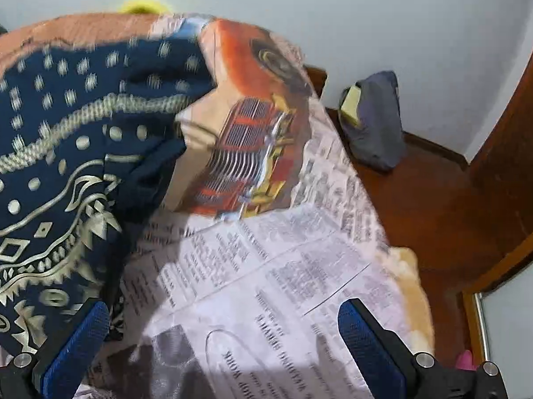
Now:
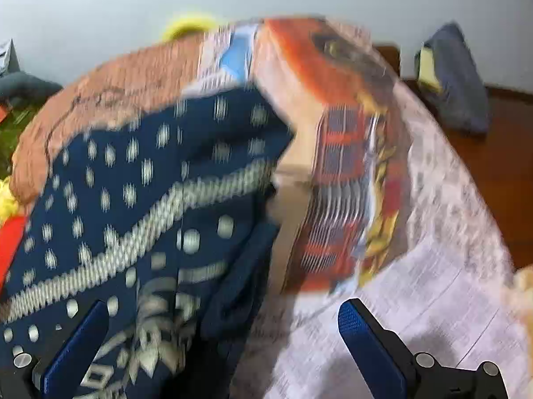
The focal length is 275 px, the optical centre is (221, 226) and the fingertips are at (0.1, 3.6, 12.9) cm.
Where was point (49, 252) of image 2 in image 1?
out of view
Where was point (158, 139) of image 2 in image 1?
[107, 60]
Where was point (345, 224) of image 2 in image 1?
[237, 179]
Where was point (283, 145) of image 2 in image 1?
[204, 91]
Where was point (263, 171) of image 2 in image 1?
[183, 102]
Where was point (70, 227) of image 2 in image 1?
[9, 122]
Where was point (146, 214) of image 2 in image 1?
[77, 110]
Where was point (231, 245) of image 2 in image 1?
[145, 147]
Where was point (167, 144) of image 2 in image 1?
[115, 65]
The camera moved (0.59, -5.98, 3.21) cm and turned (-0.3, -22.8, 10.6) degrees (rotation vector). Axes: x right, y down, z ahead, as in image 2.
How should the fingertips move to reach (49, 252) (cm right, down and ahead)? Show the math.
In image 1: out of view, so can't triangulate
Depth ≈ 17.5 cm
Right of the camera ≈ -12.8 cm
Down from the camera ≈ 2.0 cm
Offset = (right, down, depth) - fingertips = (-12.8, 2.0, 17.5) - (0.1, 3.6, 12.9) = (-12.9, -1.6, 4.6) cm
Would the fingertips close on that exact spot? no
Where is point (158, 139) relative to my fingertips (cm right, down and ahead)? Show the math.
In image 1: (107, 60)
Lens distortion: too large to triangulate
Depth ≈ 16.6 cm
Right of the camera ≈ -4.0 cm
Down from the camera ≈ -5.5 cm
Offset = (right, down, depth) - fingertips = (-4.0, -5.5, 16.6) - (0.1, 3.6, 12.9) = (-4.1, -9.1, 3.7) cm
Would the fingertips close on that exact spot? no
